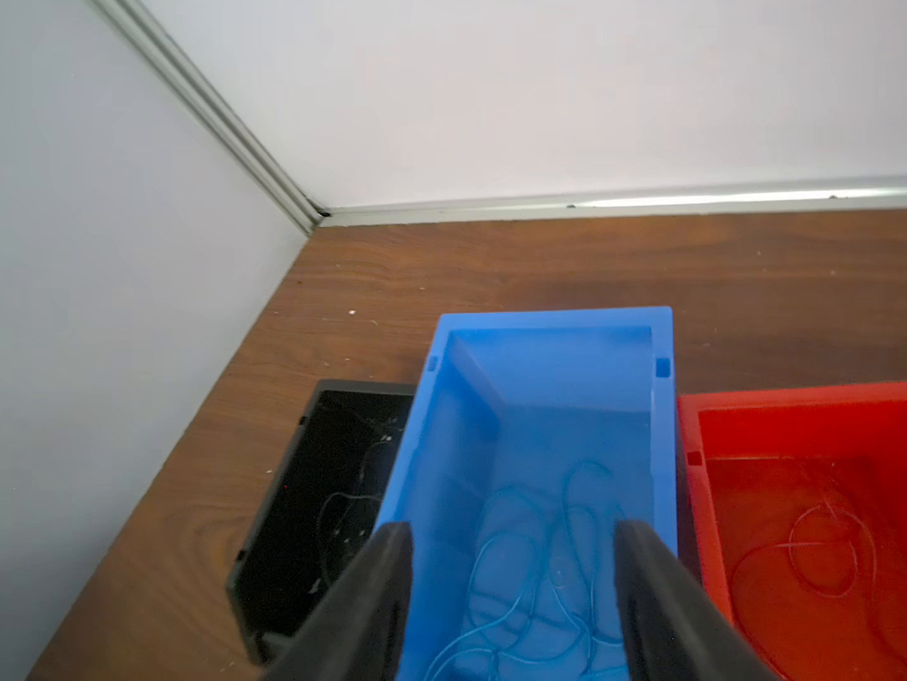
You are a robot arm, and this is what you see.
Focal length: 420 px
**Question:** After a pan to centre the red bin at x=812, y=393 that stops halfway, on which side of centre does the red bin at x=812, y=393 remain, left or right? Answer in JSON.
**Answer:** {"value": "right"}

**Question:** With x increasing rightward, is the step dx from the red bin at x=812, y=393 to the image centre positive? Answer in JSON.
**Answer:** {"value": "no"}

